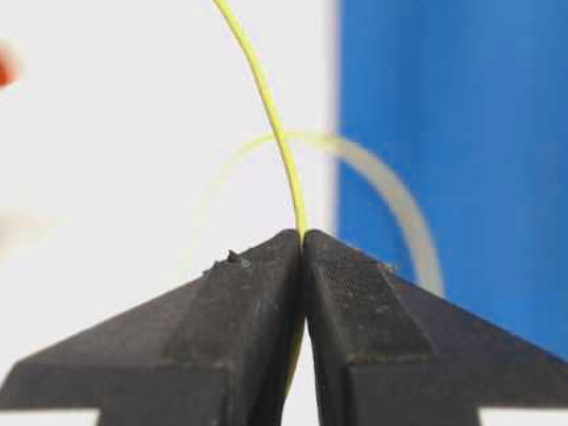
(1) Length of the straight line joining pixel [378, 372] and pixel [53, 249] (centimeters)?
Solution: 23.6 centimeters
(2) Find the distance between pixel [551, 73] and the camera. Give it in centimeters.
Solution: 31.4 centimeters
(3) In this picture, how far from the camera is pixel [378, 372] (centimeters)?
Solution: 7.6 centimeters
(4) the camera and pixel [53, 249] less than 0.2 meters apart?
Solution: No
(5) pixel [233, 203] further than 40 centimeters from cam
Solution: No
